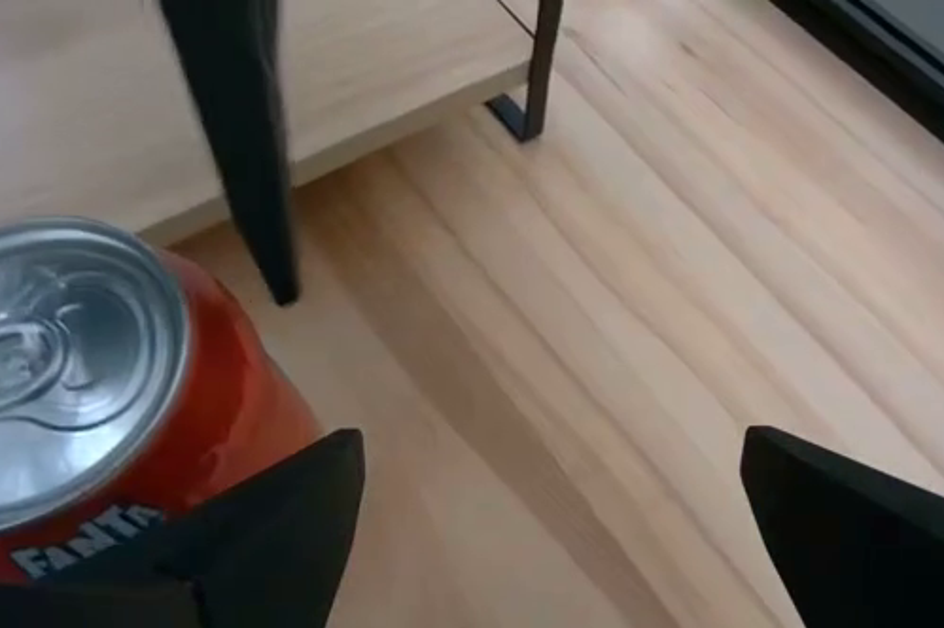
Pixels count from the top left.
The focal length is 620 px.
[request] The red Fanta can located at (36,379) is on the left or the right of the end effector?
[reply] Left
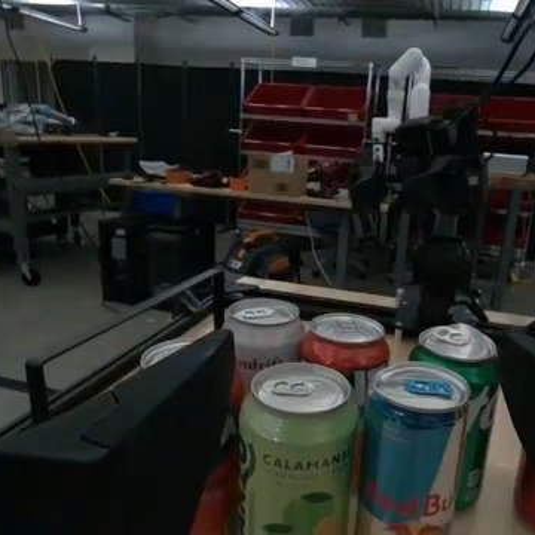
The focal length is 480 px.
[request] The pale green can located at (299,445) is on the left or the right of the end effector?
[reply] Left
